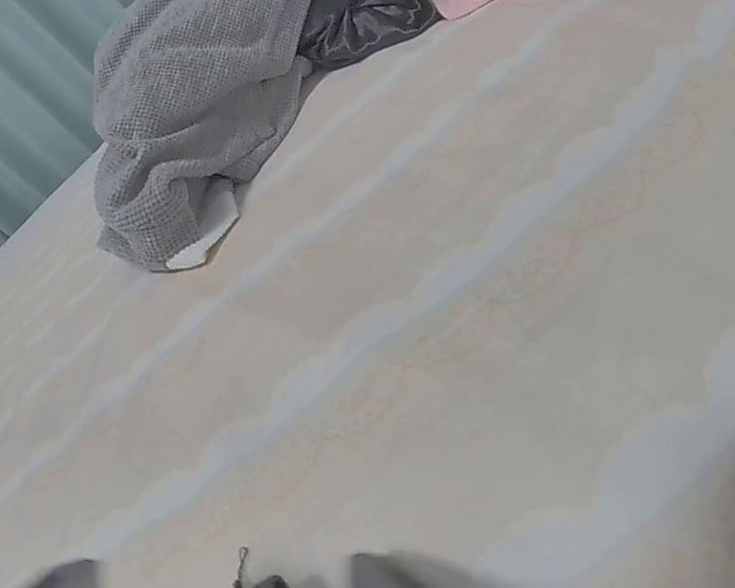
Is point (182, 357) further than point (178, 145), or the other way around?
point (178, 145)

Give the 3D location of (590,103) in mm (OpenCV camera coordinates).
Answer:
(79, -64, 163)

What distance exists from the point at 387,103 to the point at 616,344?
0.183 m

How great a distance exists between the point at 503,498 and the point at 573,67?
0.162 meters

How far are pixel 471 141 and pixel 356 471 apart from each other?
128 millimetres

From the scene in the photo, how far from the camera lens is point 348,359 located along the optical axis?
0.143m

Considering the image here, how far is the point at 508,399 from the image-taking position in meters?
0.111

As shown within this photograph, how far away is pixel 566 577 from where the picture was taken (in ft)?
0.264

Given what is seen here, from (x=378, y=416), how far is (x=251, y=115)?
237mm

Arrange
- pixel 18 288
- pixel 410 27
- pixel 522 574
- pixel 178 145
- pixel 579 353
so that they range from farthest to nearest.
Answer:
pixel 18 288, pixel 410 27, pixel 178 145, pixel 579 353, pixel 522 574

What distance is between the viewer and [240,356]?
0.556ft

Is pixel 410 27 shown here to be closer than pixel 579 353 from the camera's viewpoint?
No

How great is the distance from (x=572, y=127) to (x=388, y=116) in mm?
102

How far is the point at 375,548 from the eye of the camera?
0.100m

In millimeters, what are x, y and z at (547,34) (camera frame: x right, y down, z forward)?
(86, -114, 210)

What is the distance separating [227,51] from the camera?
28.3 cm

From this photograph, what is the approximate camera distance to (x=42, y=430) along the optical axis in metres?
0.211

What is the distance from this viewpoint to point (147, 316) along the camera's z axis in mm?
231

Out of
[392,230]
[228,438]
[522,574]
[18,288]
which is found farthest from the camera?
[18,288]

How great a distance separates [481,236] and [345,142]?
121mm

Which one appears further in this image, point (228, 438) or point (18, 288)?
point (18, 288)

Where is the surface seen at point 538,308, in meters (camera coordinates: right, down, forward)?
(0.043, 0.003, 0.123)

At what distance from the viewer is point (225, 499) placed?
128 millimetres
